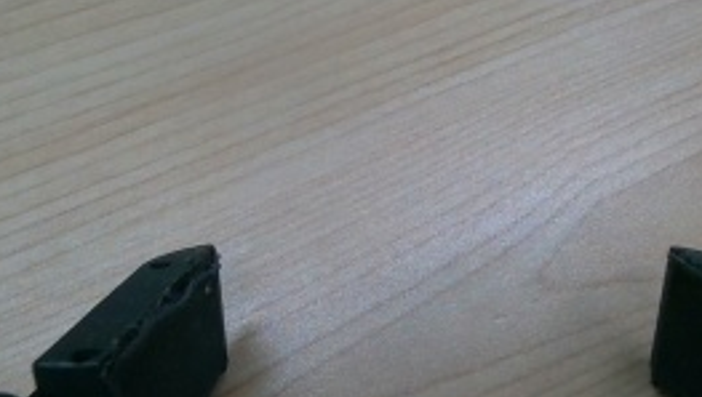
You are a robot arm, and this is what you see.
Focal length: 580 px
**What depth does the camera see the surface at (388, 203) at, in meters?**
0.121 meters.

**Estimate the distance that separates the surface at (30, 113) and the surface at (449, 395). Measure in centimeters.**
11.4 centimeters.

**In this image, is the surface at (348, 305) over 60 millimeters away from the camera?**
Yes.

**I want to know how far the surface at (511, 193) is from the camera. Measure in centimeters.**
12.1 centimeters.

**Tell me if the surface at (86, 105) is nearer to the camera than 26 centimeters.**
Yes.

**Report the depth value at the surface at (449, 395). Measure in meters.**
0.099 meters.

